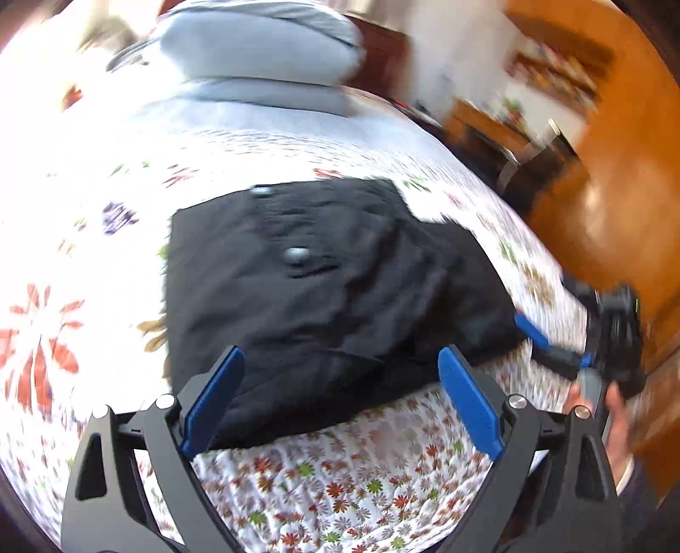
Input: How much distance separates the camera from point (424, 104)? Report lengths in cm.
Output: 176 centimeters
Input: Is it the case that point (189, 219) is closer to the camera than point (392, 69)? Write 1 for yes and 0 for no.
Output: 1
Input: Find out if point (202, 127) is farther than 30 centimeters from the camera
Write 1 for yes and 0 for no.
Output: 1
Input: Q: distance between point (392, 69) and point (189, 219)? Report lengths in cm.
Output: 196 centimeters
Input: Looking at this photo, what's the depth of point (528, 169)? Report lengths in cm.
Output: 106 centimeters
Input: Need to know how much deeper point (496, 162) is than point (143, 126). Report lengths in cm.
Output: 100 centimeters
